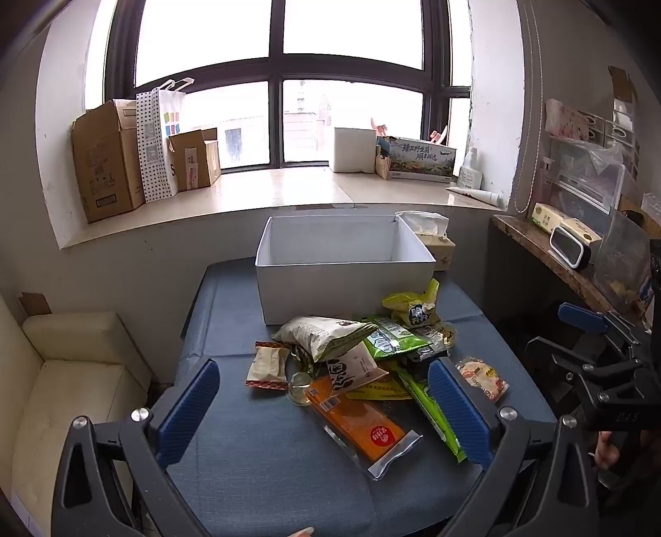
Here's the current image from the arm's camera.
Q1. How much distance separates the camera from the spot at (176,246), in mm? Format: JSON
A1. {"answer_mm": 556}

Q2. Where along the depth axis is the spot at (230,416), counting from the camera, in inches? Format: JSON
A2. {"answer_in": 11.4}

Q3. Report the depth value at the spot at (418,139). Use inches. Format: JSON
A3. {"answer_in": 41.2}

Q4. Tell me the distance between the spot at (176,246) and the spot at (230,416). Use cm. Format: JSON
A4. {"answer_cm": 45.6}

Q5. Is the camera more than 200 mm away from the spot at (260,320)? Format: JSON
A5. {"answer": true}

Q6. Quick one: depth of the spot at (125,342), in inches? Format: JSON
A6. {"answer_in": 25.5}

